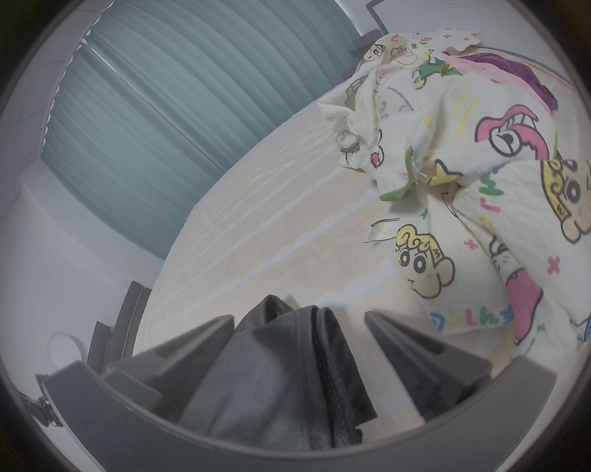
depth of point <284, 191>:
27.1 cm.
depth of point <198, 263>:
34.4 cm.
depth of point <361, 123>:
11.5 cm.
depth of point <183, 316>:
25.2 cm.
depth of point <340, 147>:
18.6 cm.
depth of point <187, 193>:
138.2 cm.
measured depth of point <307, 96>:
103.0 cm.
